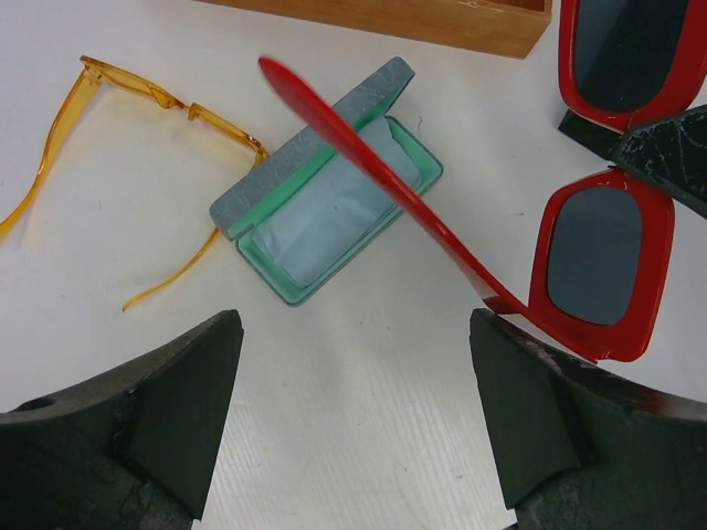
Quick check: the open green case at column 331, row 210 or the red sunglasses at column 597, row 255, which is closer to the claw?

the red sunglasses

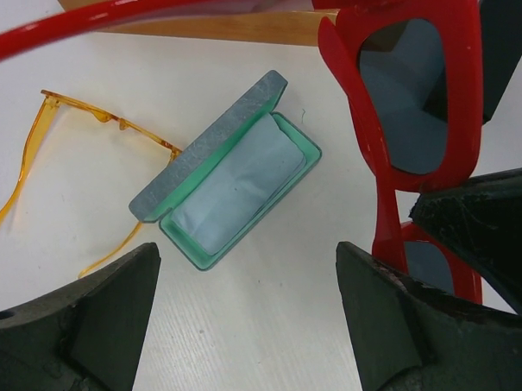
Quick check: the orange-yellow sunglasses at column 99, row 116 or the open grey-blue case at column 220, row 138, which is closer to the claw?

the open grey-blue case

